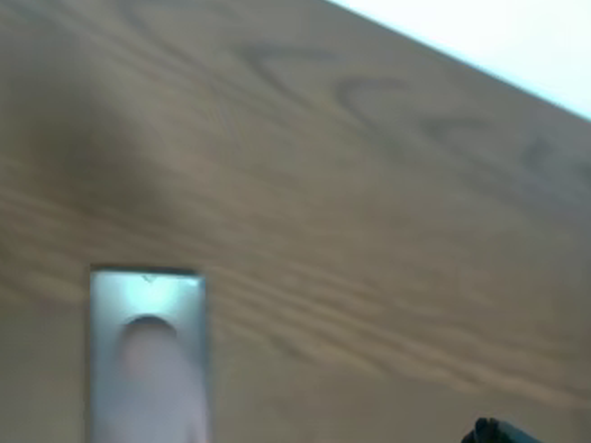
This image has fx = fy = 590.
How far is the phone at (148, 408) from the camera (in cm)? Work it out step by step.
Physical size ≈ 7.7 cm
Edges: (88, 410), (210, 406)
Size in the image = √((210 − 88)² + (410 − 406)²) = 122 px
Depth = focal length × physical size ÷ size in the image = 590 × 7.7 ÷ 122 = 37.2 cm
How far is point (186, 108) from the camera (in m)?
0.45
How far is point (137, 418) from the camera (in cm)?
35.3
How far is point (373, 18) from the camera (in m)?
0.58
